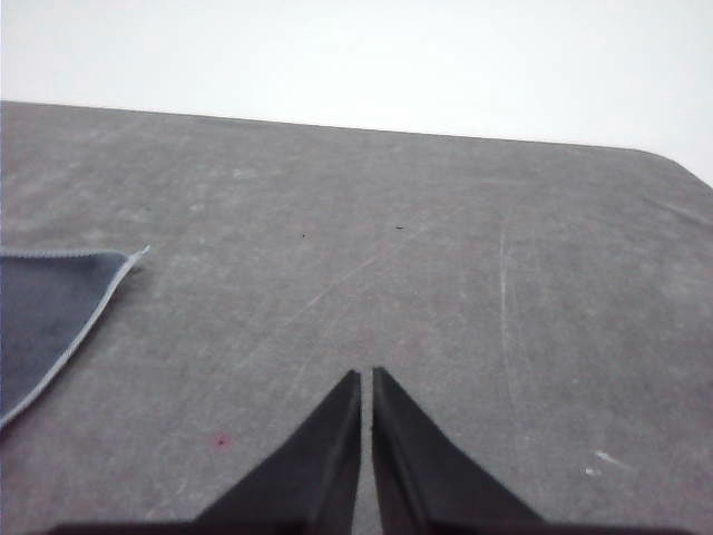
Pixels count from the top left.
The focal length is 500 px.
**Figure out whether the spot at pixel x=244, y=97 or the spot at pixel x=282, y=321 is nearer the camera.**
The spot at pixel x=282, y=321, I think.

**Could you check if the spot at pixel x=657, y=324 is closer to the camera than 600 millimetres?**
yep

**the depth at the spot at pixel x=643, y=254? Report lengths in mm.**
Depth: 446 millimetres.

